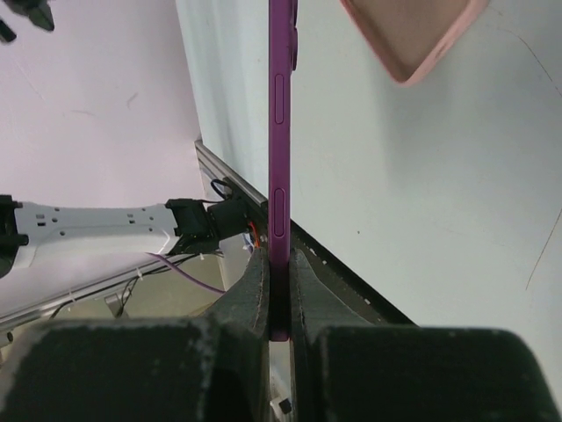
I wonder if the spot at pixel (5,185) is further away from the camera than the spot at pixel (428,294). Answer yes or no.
Yes
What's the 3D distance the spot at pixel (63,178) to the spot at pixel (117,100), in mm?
Just about 202 mm.
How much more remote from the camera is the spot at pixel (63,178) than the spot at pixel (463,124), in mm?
519 mm behind.
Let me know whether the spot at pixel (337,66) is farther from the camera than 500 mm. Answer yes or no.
No
